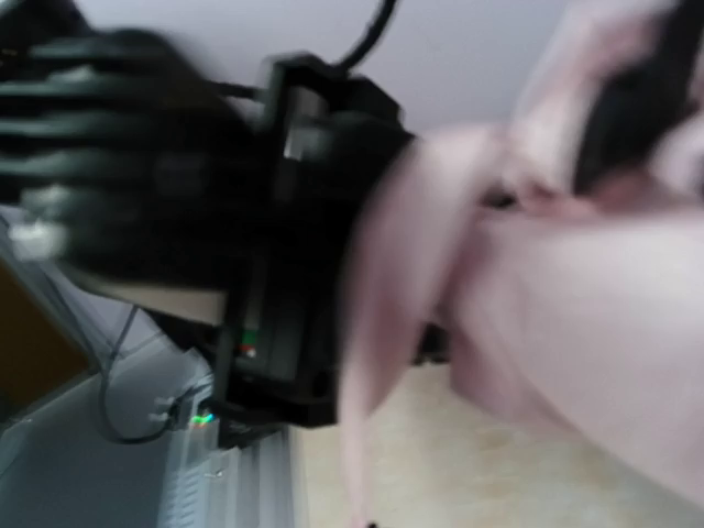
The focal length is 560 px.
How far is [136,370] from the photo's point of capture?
0.71 meters

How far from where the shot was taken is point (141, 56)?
0.219ft

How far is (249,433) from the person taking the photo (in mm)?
463

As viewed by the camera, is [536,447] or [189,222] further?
[536,447]

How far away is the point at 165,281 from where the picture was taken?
86 mm

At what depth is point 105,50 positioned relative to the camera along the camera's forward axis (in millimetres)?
64

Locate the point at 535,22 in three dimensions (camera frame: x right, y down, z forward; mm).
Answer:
(232, -297, 639)

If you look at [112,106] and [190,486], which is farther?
[190,486]

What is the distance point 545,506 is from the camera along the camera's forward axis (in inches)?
11.23

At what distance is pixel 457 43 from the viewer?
25.28 inches

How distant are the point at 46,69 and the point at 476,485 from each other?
0.32m

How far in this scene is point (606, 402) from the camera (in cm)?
8.5

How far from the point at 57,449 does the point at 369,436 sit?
467 millimetres

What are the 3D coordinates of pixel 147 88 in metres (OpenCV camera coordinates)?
(-0.026, -0.023, 0.068)

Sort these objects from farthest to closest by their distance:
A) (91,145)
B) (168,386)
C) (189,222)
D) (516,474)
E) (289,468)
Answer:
(168,386) > (289,468) > (516,474) > (189,222) > (91,145)

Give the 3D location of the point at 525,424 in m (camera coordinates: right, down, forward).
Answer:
(0.034, 0.031, 0.103)

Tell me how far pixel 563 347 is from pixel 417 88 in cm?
61.7

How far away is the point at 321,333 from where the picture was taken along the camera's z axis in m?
0.13

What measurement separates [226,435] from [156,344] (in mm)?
311

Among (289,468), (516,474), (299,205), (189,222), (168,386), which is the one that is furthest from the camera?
(168,386)

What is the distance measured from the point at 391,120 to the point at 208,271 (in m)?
0.10

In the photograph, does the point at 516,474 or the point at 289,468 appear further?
the point at 289,468

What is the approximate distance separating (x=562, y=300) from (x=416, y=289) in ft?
0.12
